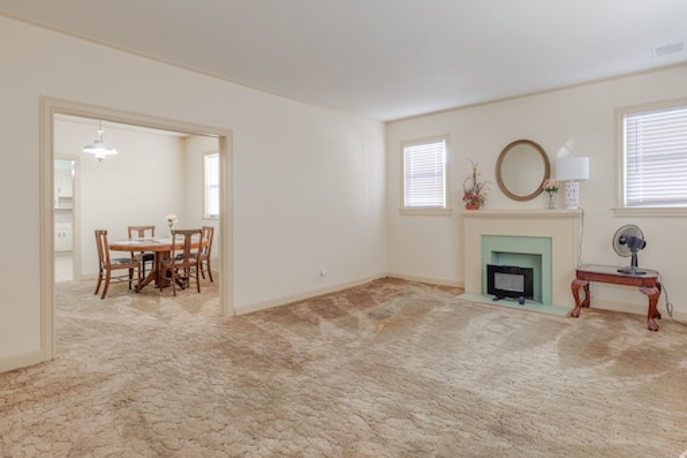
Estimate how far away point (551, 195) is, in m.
4.82
